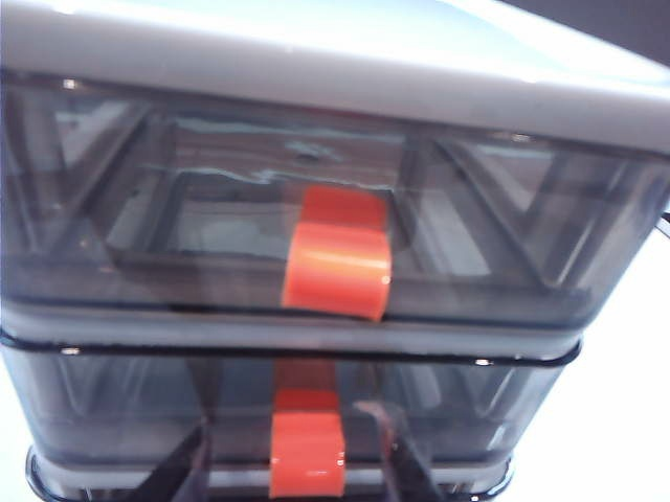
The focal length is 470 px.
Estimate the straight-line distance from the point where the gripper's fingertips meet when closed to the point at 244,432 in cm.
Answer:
2.8

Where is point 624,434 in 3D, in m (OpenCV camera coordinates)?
(0.133, 0.087, 0.226)

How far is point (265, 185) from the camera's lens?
86mm

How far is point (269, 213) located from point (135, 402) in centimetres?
5.6

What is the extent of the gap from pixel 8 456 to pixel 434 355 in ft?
0.529

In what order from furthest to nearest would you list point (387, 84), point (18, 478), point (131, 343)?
1. point (18, 478)
2. point (131, 343)
3. point (387, 84)

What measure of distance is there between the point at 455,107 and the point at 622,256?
55 mm

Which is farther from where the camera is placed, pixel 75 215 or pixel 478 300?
pixel 478 300

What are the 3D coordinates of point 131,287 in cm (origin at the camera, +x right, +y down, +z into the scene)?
(-4.1, 0.7, 9.3)

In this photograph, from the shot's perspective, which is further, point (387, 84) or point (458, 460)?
point (458, 460)

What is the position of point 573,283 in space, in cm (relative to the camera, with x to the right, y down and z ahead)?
(5.2, 0.7, 10.7)

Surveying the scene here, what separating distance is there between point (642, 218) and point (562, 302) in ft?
0.080

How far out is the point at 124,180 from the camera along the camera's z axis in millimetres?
83

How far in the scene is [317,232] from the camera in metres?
0.085

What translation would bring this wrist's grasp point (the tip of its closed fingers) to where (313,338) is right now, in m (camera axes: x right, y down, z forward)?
(0.003, -0.019, 0.009)

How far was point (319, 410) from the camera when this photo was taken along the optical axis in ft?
0.370

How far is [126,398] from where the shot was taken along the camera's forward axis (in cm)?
10.7

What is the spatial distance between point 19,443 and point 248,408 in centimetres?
12.0

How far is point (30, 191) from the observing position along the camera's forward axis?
0.081 meters

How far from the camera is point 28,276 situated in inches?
3.47

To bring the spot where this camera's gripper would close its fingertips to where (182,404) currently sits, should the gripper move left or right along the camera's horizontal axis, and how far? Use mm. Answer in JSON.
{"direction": "left", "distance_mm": 28}

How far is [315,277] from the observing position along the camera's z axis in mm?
80

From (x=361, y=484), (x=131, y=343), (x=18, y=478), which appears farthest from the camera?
(x=18, y=478)

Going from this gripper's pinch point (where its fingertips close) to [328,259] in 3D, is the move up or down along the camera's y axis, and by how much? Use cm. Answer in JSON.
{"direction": "up", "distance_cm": 3.7}

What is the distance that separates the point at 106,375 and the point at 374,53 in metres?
0.085

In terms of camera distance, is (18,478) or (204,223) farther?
(18,478)

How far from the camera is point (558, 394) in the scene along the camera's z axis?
24.0cm
